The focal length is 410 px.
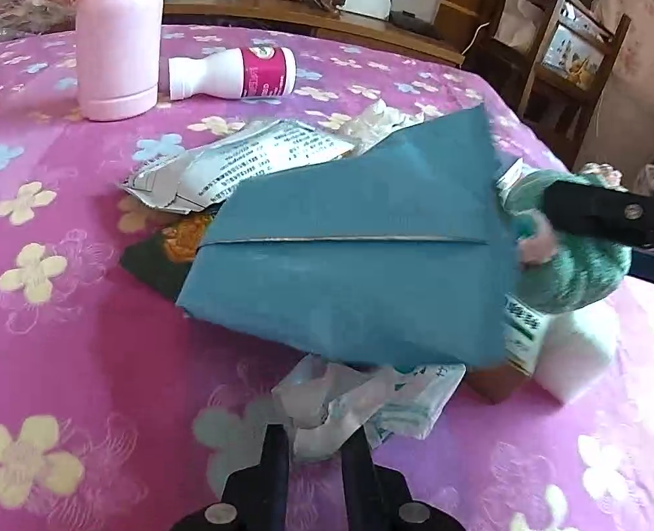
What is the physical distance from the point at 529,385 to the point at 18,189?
1.040ft

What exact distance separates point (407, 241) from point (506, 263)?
25mm

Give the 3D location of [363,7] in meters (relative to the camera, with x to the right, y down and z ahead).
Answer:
(0.155, -1.043, 1.375)

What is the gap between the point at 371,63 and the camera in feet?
1.884

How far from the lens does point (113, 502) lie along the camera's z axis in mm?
100

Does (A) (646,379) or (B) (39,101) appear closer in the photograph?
(A) (646,379)

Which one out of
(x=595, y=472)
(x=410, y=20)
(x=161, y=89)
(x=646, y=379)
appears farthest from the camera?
(x=410, y=20)

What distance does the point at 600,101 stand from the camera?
1.264m

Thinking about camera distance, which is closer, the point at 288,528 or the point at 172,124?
the point at 288,528

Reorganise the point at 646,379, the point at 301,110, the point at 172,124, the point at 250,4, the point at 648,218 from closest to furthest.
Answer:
the point at 648,218
the point at 646,379
the point at 172,124
the point at 301,110
the point at 250,4

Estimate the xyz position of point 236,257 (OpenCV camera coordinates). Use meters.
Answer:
(-0.028, -0.003, 0.123)

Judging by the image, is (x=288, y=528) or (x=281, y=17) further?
(x=281, y=17)

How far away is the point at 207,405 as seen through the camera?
135 mm

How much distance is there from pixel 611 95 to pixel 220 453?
1828 mm

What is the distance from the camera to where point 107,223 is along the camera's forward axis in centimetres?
19.2

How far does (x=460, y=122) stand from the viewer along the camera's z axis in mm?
105

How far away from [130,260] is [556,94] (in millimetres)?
1617

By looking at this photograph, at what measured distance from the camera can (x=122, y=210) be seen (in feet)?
0.661

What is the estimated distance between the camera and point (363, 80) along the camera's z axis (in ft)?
1.566

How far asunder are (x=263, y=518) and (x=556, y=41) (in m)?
1.607

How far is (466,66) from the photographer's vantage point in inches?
60.72

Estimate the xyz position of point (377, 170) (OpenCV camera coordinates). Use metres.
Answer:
(0.014, -0.027, 0.112)

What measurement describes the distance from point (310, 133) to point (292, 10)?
125.1 centimetres
